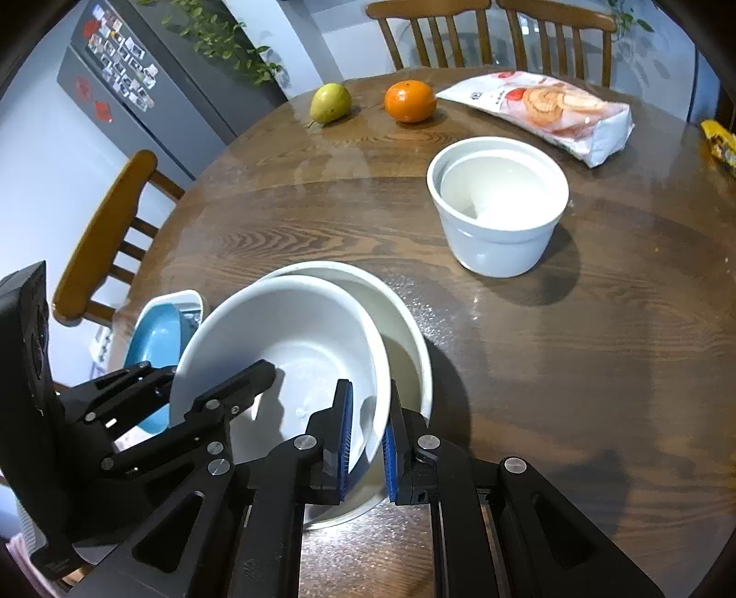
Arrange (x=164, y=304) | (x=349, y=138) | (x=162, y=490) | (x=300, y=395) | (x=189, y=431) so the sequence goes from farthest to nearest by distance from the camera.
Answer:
(x=349, y=138), (x=164, y=304), (x=300, y=395), (x=189, y=431), (x=162, y=490)

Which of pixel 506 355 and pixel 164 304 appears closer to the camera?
pixel 506 355

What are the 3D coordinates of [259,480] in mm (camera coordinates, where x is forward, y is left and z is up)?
(66, 30, -46)

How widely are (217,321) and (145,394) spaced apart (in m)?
0.06

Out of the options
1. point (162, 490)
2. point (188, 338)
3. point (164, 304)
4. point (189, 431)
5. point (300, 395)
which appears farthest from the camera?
point (164, 304)

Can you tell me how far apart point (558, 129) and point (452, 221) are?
0.580ft

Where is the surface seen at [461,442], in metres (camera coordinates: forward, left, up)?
(0.147, -0.056, -0.074)

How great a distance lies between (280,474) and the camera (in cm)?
6.4

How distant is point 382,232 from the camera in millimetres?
227

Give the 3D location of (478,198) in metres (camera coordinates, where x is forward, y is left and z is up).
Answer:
(0.179, -0.081, 0.083)

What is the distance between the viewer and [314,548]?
0.467 ft

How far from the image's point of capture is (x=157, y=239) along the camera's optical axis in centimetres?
41.0

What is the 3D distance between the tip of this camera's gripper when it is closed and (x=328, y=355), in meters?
0.04

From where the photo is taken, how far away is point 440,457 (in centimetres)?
7.2

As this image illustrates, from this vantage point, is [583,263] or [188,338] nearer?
[583,263]

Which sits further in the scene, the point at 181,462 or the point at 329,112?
the point at 329,112

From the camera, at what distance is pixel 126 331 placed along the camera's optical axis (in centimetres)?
33.1

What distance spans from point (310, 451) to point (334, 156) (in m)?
0.32

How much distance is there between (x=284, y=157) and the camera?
0.34m

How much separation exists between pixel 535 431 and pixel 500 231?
11.4 centimetres

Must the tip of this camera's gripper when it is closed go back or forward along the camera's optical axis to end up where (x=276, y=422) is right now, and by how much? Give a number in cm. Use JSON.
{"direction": "forward", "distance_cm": 2.5}

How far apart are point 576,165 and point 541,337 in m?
0.19

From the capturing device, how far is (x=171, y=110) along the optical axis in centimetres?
73.9

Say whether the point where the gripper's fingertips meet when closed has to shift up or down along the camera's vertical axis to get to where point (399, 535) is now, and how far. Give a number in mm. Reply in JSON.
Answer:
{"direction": "down", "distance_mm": 97}

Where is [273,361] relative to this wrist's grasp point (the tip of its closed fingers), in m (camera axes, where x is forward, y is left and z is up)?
(0.033, 0.056, 0.009)

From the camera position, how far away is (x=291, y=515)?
51 mm
